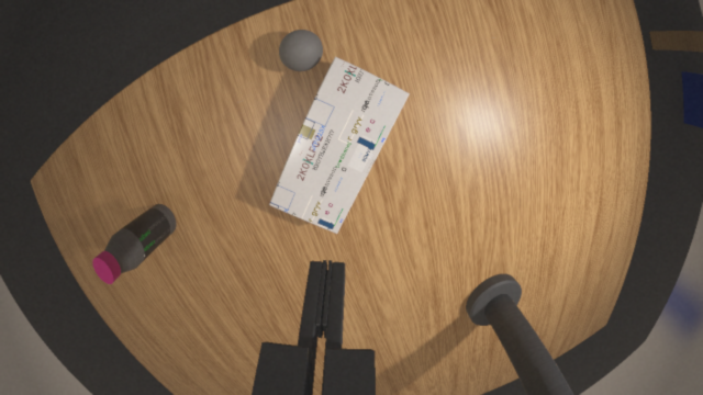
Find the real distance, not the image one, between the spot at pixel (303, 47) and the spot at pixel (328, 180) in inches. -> 4.6in
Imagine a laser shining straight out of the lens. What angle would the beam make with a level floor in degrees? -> 70°
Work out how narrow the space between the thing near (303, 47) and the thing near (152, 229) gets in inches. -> 8.6in
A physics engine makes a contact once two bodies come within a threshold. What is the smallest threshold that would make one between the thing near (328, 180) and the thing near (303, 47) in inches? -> 0.5in
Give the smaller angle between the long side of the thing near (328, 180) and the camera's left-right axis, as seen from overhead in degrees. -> 64°
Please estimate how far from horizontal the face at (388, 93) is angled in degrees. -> 0°
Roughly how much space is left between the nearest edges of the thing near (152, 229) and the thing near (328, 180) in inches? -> 5.7in
